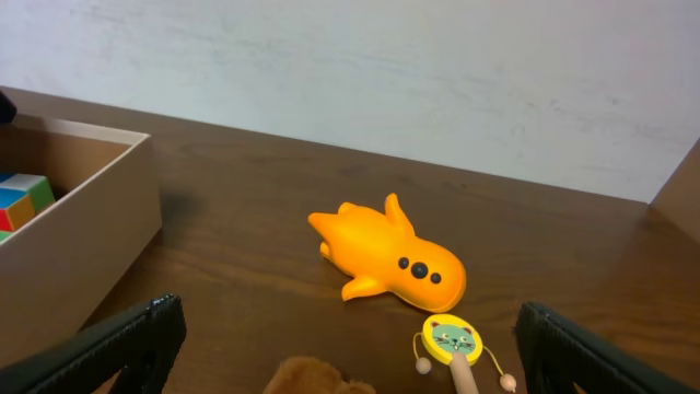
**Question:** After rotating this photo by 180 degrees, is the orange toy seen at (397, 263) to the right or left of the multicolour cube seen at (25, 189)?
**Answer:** Left.

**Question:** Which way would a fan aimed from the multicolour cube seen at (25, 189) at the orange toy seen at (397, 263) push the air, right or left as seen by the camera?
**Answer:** Right.

